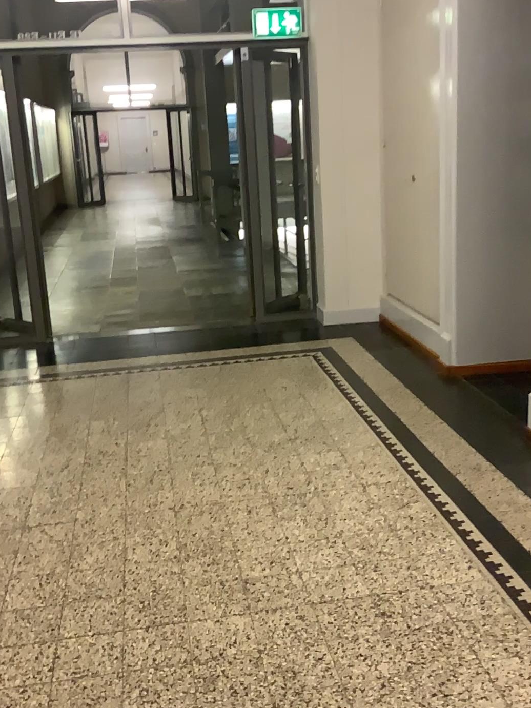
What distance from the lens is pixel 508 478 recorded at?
3465 millimetres

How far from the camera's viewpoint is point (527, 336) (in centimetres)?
494

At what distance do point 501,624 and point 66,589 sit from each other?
1.42 meters

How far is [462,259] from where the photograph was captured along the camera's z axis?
4.71 metres

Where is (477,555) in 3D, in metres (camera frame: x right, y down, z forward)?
(0.74, 0.70, 2.90)

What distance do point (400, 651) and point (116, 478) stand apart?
1684 millimetres

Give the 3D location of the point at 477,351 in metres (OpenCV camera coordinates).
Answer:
(1.27, -0.02, 4.88)

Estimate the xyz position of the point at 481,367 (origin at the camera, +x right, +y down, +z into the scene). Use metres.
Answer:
(1.29, 0.08, 4.89)

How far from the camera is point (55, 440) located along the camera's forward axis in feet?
13.7

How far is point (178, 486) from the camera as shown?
3588mm

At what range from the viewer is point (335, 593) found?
272cm

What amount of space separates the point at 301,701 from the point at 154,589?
0.74 m

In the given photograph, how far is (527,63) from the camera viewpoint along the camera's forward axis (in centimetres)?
455

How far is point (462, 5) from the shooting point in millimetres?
4312

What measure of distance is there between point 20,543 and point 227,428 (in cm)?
135

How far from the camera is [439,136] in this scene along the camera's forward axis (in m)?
4.60
